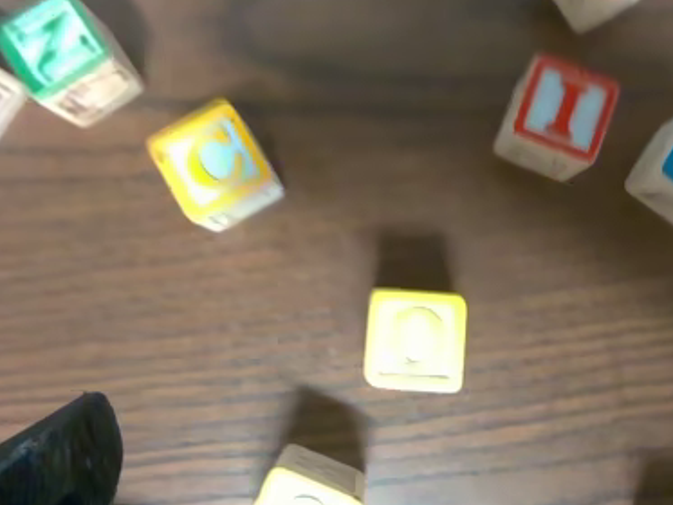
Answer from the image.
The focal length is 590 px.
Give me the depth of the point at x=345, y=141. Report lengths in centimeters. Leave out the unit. 21.8
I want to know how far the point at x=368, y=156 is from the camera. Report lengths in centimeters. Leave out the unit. 21.7
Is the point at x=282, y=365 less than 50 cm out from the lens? yes
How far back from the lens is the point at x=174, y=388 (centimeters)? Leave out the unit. 21.5
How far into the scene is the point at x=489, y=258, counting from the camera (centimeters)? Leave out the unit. 21.1
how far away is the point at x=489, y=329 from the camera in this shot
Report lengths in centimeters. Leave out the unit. 20.9
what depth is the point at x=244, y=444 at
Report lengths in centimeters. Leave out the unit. 21.2
